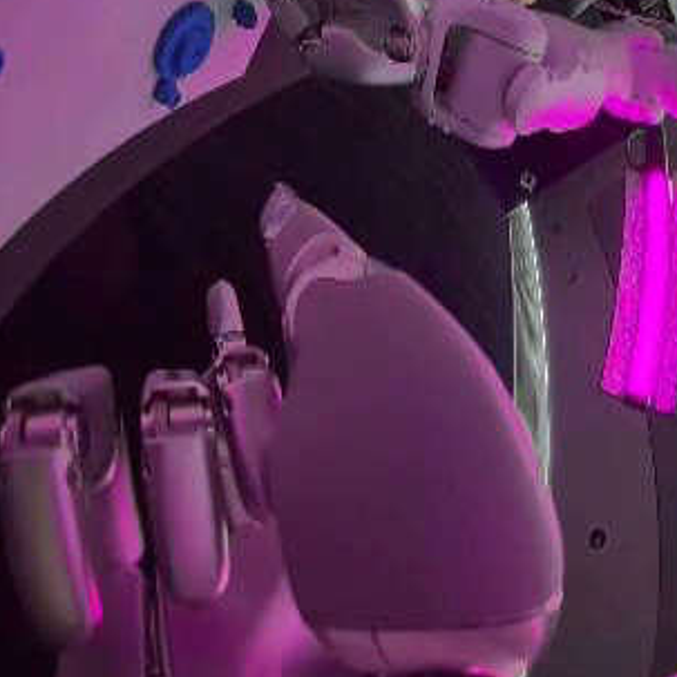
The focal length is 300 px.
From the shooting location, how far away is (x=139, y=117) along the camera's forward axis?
20.8 centimetres

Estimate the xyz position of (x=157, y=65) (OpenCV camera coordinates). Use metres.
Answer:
(-0.141, -0.178, 0.176)

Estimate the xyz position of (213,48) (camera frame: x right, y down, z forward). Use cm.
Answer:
(-12.0, -23.6, 23.2)

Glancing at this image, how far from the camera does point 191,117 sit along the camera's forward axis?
321 mm

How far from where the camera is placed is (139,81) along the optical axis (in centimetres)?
17.6

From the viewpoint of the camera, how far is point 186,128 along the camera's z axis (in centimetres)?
32.8

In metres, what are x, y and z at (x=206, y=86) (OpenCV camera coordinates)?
(-0.145, -0.233, 0.277)

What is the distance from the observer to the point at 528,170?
246.6 cm

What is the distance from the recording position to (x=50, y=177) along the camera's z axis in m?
0.147

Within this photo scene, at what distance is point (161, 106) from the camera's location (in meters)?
0.228

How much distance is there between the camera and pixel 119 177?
26.3cm

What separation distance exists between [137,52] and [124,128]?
0.221ft

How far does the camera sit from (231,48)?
10.23 inches
